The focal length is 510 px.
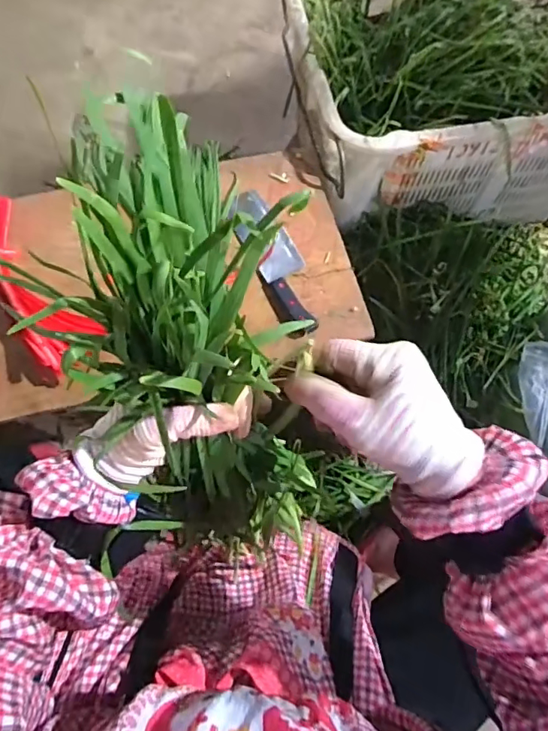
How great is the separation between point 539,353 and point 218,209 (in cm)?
56.0

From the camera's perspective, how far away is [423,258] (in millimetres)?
962

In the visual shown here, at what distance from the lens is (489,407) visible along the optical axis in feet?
2.93

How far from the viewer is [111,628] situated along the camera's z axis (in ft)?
1.69

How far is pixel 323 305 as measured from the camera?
0.77 metres

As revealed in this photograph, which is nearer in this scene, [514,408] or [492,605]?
[492,605]

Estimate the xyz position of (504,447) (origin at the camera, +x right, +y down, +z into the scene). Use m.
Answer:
(0.156, 0.056, 0.346)

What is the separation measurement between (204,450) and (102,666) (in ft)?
0.86

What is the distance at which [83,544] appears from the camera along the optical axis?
0.38 m

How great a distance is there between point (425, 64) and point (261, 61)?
567mm

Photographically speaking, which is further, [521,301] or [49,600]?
[521,301]

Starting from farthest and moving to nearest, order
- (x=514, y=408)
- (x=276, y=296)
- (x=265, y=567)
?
1. (x=514, y=408)
2. (x=276, y=296)
3. (x=265, y=567)

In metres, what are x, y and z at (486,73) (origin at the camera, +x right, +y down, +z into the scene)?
(0.378, -0.519, 0.909)

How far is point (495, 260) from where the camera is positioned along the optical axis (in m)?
1.05

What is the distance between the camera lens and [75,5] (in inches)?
58.91

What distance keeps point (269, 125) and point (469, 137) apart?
57.3 cm

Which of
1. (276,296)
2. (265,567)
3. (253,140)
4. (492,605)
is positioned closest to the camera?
(492,605)

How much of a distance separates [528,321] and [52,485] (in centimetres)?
85.3

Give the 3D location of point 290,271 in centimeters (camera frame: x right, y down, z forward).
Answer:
(2.5, -14.4, 78.4)

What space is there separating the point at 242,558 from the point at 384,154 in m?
0.66

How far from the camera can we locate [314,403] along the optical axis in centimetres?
32.8

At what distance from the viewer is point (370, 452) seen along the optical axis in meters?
0.32
